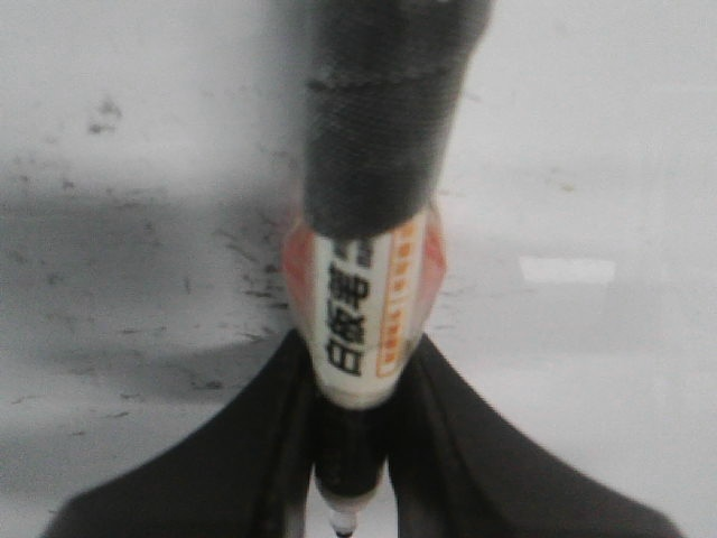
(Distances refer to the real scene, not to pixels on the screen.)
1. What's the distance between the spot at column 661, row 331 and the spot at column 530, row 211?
Roughly 2 in.
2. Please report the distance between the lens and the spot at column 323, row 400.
Roughly 4 in.
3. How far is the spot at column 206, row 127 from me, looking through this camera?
Roughly 4 in.
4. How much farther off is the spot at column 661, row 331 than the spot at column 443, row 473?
Roughly 2 in.
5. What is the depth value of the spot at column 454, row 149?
Roughly 4 in.
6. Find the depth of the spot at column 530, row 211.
Roughly 4 in.
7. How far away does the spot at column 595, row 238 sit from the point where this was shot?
Roughly 4 in.
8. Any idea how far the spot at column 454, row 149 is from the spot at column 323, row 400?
Roughly 2 in.
